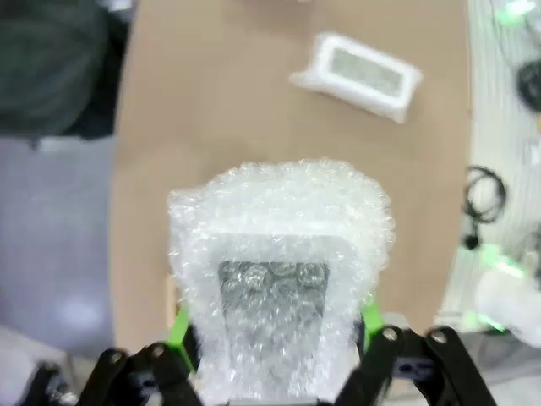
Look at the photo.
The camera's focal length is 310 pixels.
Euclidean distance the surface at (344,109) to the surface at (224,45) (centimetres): 21.1
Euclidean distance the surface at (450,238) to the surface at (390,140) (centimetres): 20.8
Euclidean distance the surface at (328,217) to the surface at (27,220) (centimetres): 192.6
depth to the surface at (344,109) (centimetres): 44.8
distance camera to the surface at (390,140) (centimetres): 45.8
